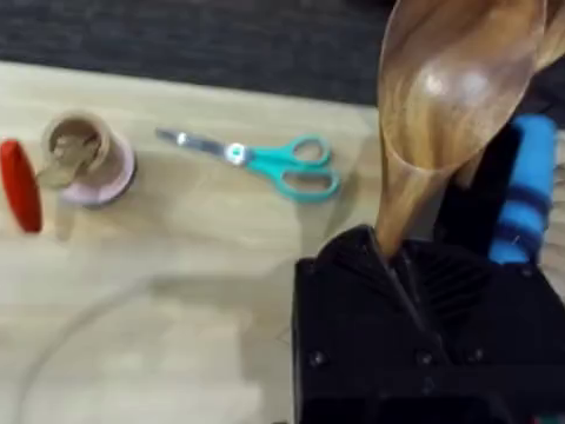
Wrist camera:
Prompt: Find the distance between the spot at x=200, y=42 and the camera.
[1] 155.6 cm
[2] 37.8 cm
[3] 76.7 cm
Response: 1

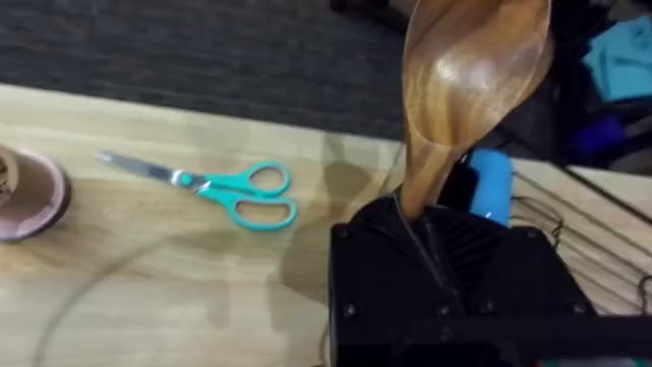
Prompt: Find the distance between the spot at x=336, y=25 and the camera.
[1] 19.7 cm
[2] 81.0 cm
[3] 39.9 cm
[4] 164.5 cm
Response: 4

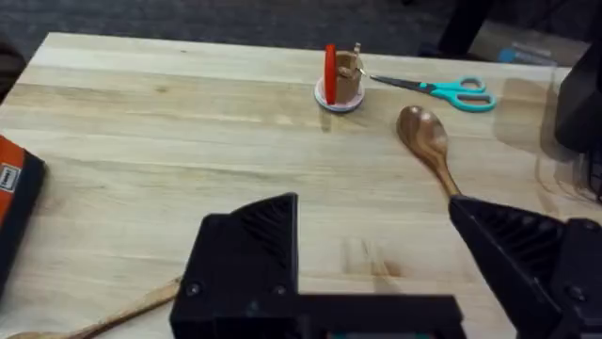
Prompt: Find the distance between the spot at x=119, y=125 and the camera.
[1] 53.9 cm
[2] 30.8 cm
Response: 1

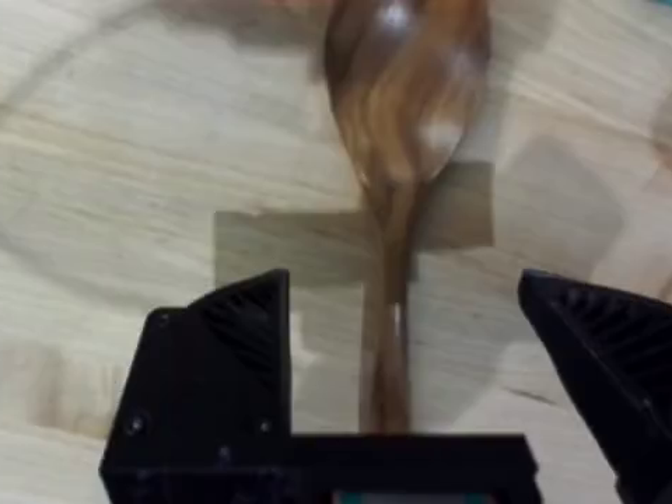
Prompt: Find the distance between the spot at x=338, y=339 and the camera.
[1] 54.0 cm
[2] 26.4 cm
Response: 2

